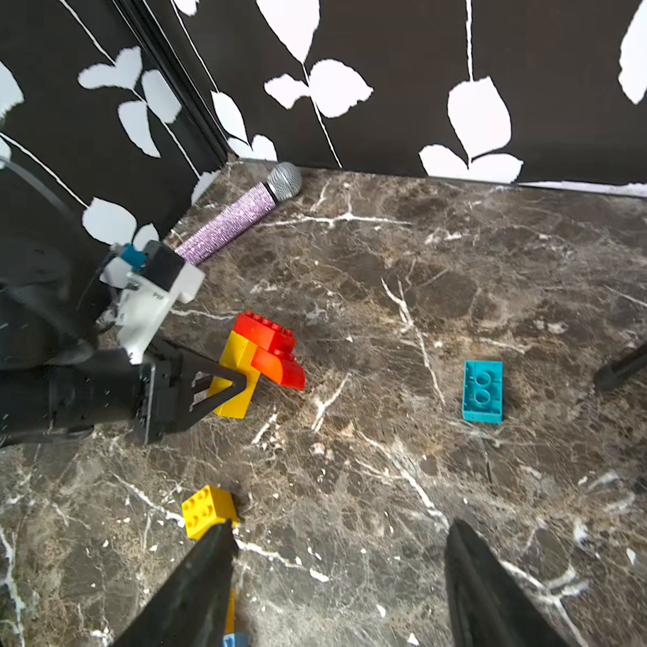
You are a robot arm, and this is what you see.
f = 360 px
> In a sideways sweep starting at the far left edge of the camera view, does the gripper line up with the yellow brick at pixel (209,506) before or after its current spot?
before
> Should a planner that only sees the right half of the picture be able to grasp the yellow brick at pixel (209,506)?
no
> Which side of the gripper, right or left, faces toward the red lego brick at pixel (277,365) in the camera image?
left
